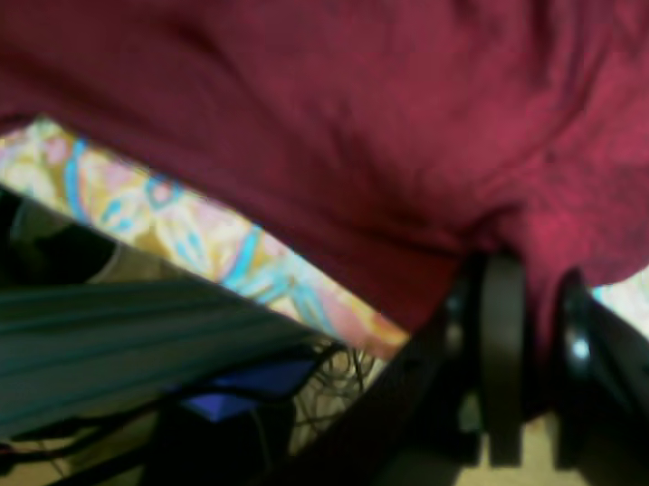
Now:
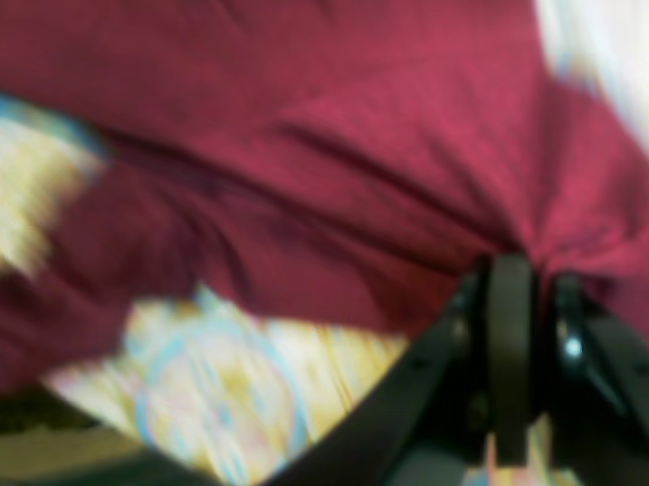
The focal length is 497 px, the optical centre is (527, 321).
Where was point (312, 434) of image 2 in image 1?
hidden
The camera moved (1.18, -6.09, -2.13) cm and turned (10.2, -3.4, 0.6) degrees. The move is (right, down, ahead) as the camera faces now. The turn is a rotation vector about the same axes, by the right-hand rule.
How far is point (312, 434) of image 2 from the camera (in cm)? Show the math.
Same point in image 1: hidden, so can't triangulate
Estimated depth ~ 21.2 cm
